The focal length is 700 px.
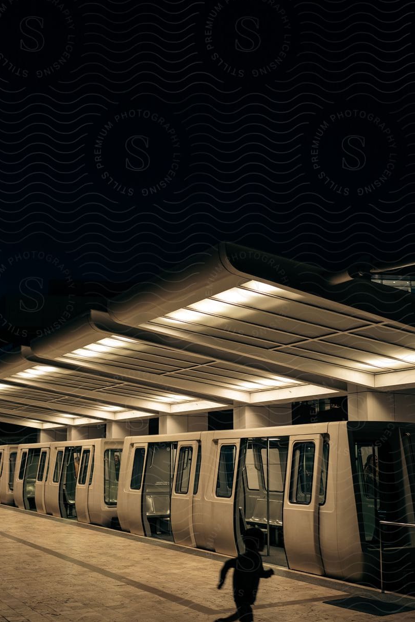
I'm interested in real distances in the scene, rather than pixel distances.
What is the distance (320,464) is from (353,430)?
0.70 m

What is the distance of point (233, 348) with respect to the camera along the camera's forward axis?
13103mm

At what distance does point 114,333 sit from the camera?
502 inches

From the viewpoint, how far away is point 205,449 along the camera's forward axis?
12623mm

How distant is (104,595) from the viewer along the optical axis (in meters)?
8.99

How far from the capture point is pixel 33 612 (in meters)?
7.98

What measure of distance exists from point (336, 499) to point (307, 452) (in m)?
1.11

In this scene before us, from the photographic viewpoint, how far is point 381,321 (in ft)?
32.2

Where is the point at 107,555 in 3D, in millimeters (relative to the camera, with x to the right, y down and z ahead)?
(-1849, 4530, 12690)

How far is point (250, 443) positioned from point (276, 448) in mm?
770

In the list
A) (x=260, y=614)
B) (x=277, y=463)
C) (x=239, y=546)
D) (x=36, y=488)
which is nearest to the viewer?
(x=260, y=614)

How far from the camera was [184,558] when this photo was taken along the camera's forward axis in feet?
39.9

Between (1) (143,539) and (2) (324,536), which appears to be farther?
(1) (143,539)

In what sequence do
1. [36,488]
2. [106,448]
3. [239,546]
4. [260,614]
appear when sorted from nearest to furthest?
[260,614], [239,546], [106,448], [36,488]

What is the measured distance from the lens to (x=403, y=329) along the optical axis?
10167 mm

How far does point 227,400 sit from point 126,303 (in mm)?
7475

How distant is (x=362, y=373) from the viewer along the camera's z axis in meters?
14.0

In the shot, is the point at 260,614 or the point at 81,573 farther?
the point at 81,573

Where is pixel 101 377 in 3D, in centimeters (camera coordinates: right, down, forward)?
(-276, 174, 1808)

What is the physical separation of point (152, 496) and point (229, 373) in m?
4.02

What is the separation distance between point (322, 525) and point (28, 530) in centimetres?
1014

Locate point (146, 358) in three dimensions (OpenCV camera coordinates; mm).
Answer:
(-1327, 1049, 15228)
